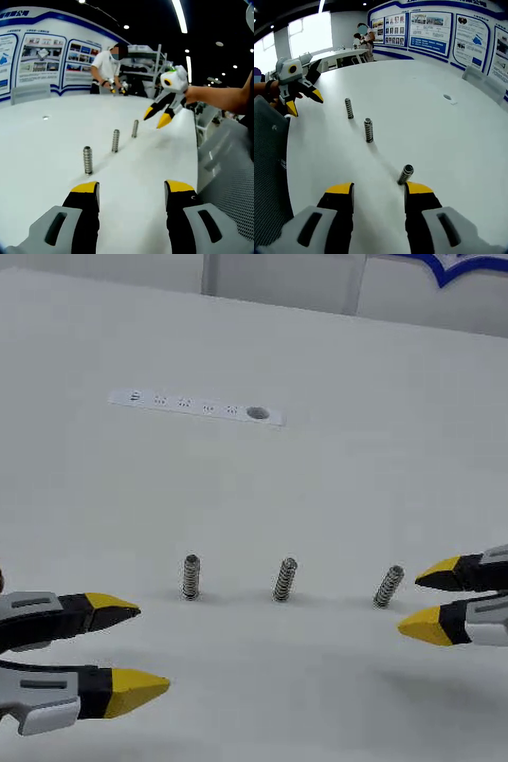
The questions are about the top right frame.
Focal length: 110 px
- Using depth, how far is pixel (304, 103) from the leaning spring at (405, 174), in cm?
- ~44.4 centimetres.
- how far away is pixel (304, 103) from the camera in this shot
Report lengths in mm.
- ~370 millimetres.
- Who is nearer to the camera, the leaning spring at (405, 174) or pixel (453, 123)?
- The leaning spring at (405, 174).
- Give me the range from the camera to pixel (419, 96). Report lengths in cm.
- ~39.3 centimetres.
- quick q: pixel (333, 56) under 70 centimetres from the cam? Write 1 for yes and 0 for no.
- 0
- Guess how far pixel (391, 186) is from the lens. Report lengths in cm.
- ~17.0 centimetres.
